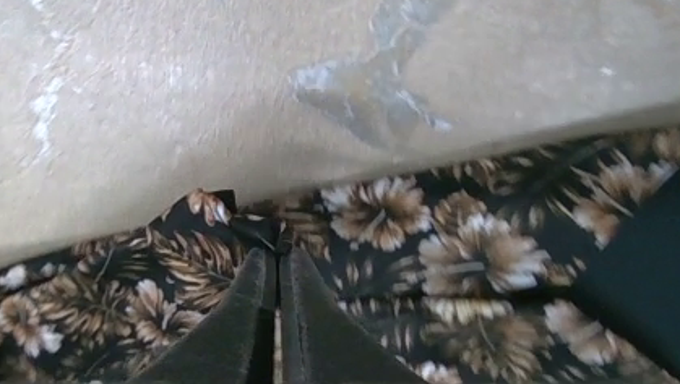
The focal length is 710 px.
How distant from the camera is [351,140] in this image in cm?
17.0

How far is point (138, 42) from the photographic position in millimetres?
163

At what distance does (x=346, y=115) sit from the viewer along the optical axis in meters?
0.167

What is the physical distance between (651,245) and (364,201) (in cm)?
6.6

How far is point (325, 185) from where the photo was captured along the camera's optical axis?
0.580ft

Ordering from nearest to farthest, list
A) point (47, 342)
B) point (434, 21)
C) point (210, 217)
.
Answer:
point (434, 21) → point (210, 217) → point (47, 342)

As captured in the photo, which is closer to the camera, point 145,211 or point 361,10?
point 361,10

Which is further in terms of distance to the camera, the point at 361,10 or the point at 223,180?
the point at 223,180

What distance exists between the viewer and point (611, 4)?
0.147m

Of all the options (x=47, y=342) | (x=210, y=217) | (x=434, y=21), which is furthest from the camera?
(x=47, y=342)

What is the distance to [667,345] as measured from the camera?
0.178m

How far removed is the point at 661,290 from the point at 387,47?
86 millimetres

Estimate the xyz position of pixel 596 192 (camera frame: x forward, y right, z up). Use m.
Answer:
(0.162, 0.057, 0.000)

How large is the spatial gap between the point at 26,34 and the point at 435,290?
0.119m

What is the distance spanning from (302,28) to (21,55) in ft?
0.233

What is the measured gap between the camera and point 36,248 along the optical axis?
0.199 metres

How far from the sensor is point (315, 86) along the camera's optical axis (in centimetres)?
16.4

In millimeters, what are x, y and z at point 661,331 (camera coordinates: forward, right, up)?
(176, 77, -34)

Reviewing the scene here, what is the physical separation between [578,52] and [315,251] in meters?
0.076

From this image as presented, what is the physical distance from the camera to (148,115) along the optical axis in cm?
17.2

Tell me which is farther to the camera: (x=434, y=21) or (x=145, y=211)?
(x=145, y=211)

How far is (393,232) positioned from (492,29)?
53 mm

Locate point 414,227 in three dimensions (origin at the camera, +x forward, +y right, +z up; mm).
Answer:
(173, 18, -9)
